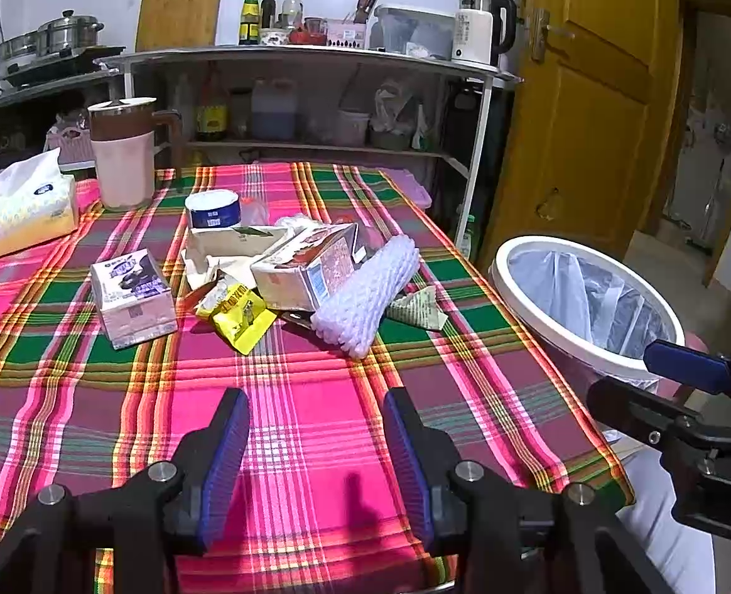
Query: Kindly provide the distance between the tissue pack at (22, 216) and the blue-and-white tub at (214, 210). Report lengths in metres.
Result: 0.242
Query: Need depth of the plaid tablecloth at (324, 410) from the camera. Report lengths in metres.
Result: 0.214
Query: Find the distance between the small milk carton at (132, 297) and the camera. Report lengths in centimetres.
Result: 21.6
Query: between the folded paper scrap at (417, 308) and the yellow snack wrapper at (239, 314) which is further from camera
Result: folded paper scrap
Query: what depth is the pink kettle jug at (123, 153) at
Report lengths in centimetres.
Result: 36.4
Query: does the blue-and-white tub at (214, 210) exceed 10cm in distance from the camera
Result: Yes
